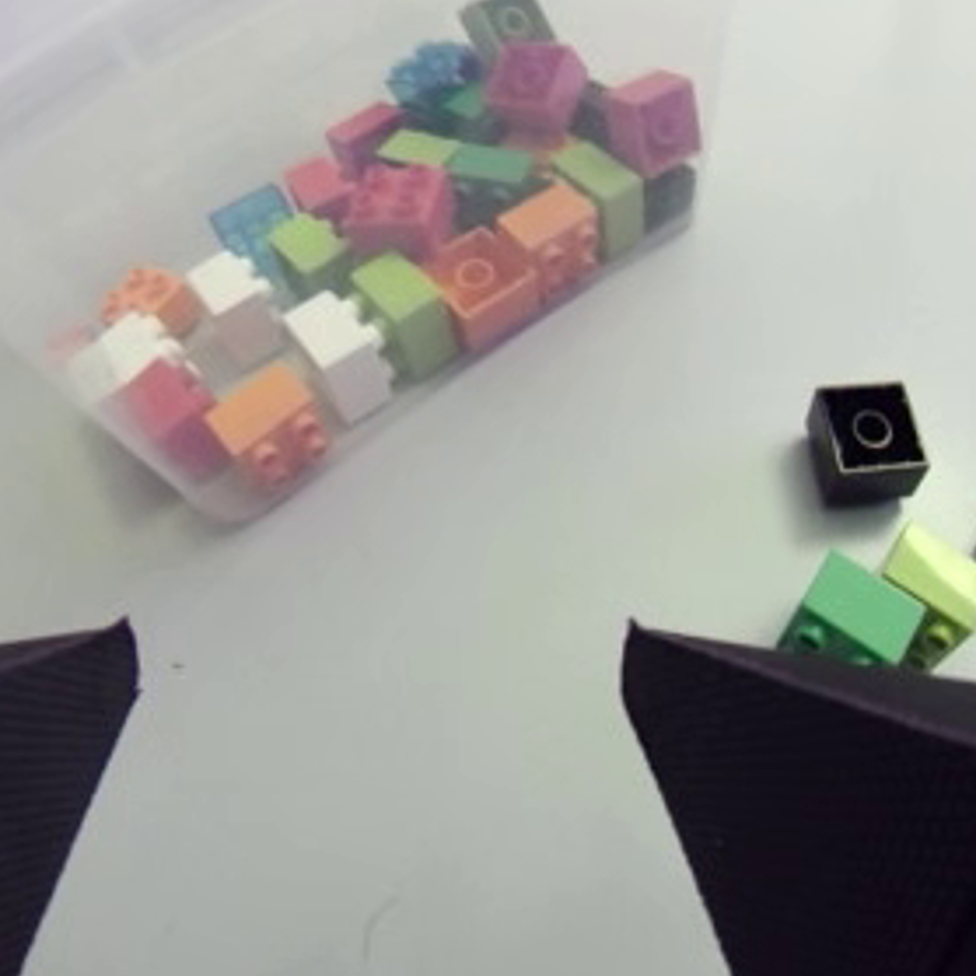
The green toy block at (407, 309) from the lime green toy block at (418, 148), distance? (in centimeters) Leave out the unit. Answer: 5.7
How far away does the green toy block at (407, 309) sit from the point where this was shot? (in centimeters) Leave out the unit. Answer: 23.8
